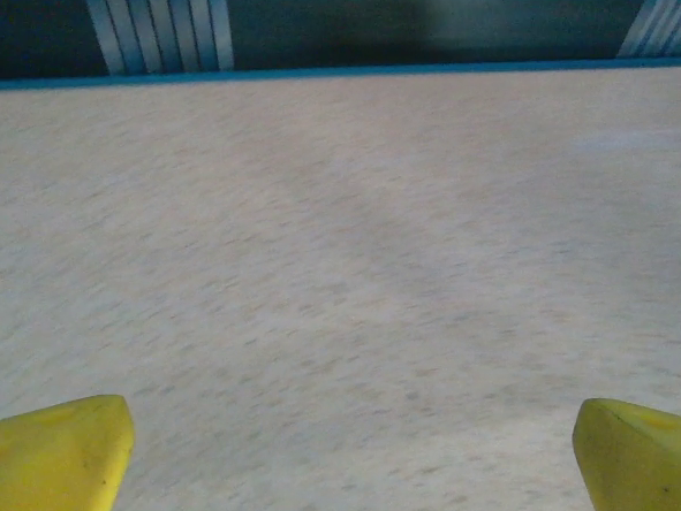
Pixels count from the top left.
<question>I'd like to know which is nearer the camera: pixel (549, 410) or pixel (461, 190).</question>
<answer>pixel (549, 410)</answer>
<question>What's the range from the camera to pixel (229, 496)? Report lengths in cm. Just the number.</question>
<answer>20.9</answer>
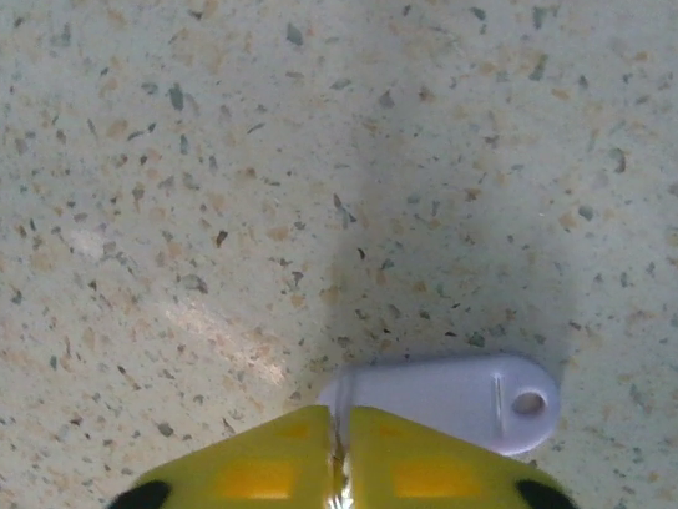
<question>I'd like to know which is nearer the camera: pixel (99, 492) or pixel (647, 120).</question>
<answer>pixel (647, 120)</answer>
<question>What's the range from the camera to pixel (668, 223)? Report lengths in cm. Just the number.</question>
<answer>8.9</answer>
